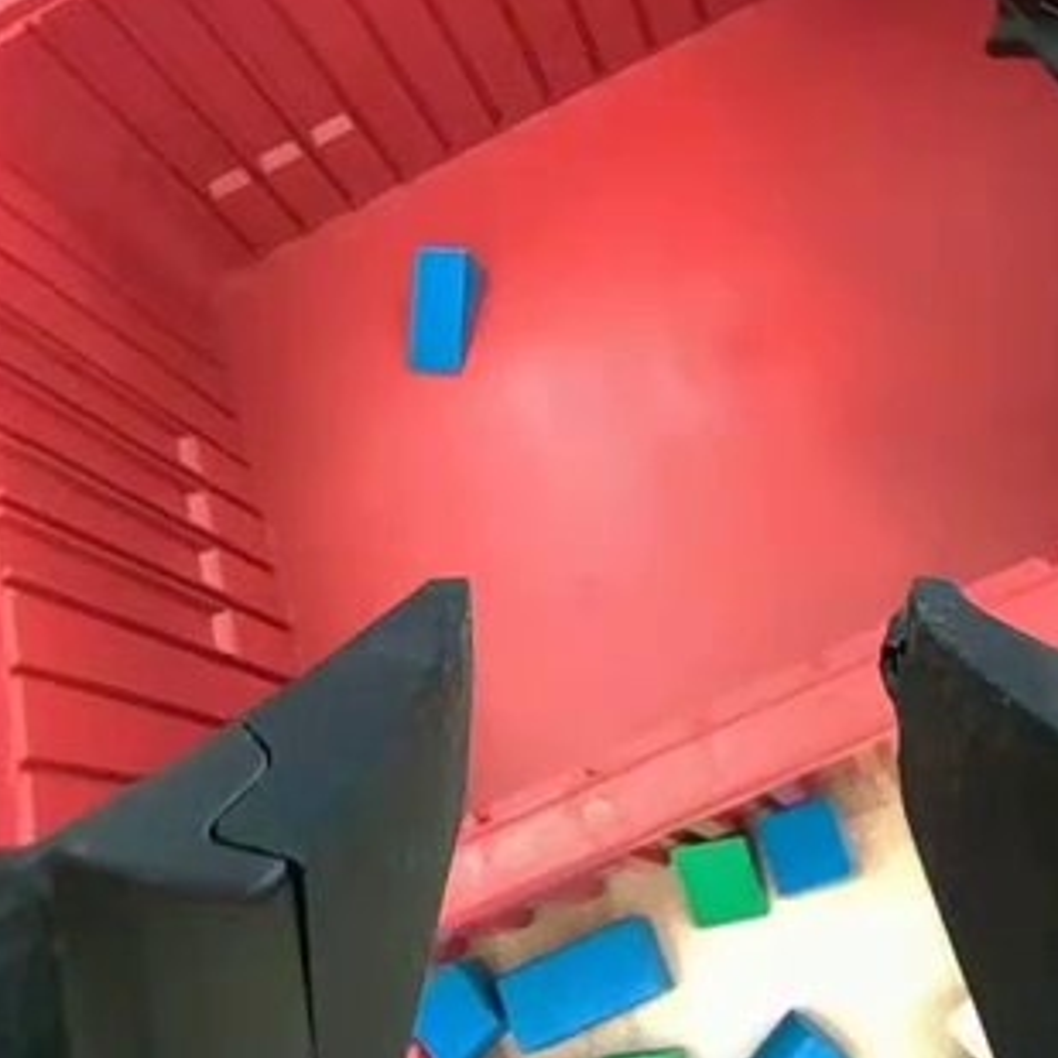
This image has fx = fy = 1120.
Input: Estimate the blue block at (x=802, y=830)'s real width, not how big it looks in the image.
A) 2.7 in
B) 1.3 in
C) 5.7 in
Output: B) 1.3 in
Input: What distance separates the blue block at (x=802, y=830) from the camera?
A) 8.0 in
B) 17.0 in
C) 3.7 in
D) 36.3 in
Output: B) 17.0 in
Input: The bin or the green block at (x=713, y=864): which one is nearer the camera?
A) the green block
B) the bin
Output: A) the green block
